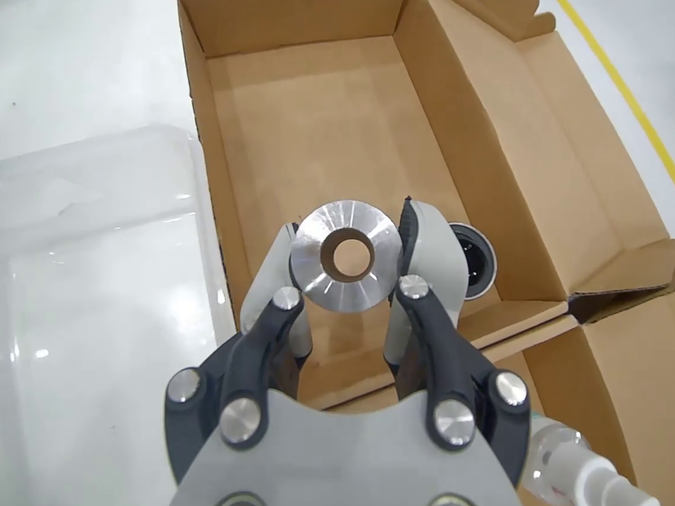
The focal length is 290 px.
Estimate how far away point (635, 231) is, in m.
0.319
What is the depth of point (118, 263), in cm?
22.1
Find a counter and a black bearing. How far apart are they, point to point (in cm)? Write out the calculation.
Counter: pixel (77, 39), depth ~ 27.2 cm
Black bearing: pixel (481, 266), depth ~ 18.8 cm
Offset in the image plane ~ 43.1 cm
Depth offset = 27.2 - 18.8 = 8.4 cm
Straight-line distance = sqrt(offset in the image plane**2 + depth offset**2) = sqrt(43.1**2 + 8.4**2) = 43.9 cm
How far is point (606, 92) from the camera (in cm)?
132.2
